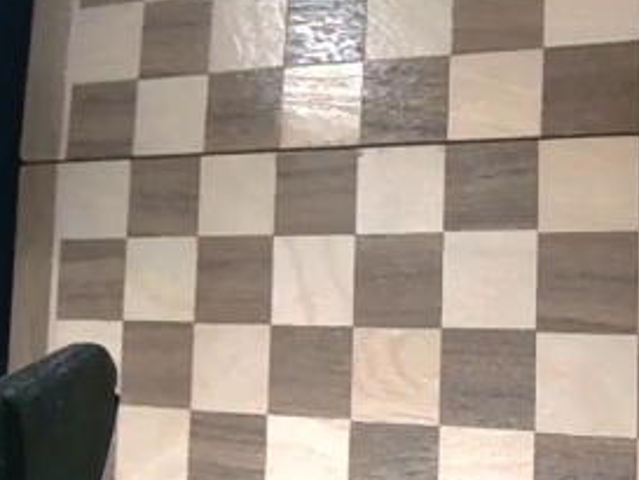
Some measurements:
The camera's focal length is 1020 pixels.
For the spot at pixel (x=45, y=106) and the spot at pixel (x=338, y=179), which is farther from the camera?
spot at pixel (x=45, y=106)

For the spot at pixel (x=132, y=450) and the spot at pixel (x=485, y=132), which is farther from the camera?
spot at pixel (x=132, y=450)

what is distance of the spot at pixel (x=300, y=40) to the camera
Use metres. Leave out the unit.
0.351

